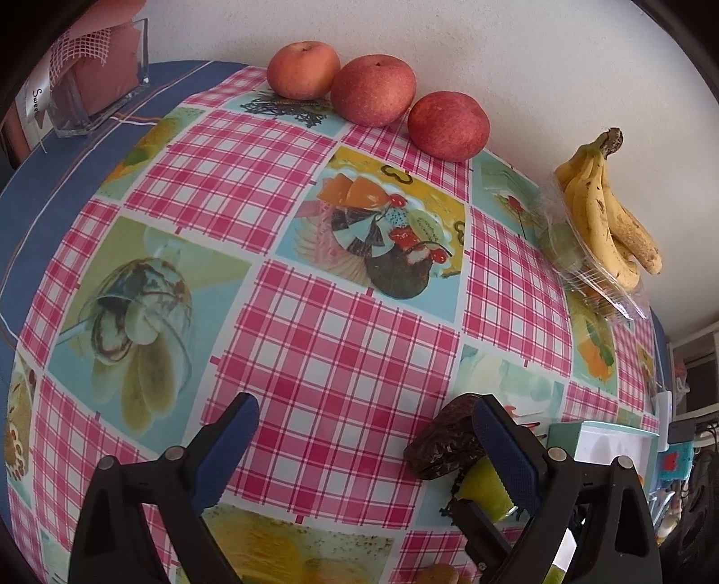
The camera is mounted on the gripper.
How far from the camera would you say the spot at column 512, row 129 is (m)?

Its depth is about 0.234 meters.

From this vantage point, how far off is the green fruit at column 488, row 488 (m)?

0.110 meters.

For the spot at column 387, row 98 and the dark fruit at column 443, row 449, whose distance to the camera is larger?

Looks like the spot at column 387, row 98.

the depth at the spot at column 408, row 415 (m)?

I'd estimate 0.141 meters.

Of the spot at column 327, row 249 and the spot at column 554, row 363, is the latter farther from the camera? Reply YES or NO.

YES

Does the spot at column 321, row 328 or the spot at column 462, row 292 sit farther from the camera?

That's the spot at column 462, row 292.

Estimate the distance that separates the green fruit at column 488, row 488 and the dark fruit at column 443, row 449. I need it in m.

They're about 0.034 meters apart.

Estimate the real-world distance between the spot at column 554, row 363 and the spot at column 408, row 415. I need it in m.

Roughly 0.134 meters.

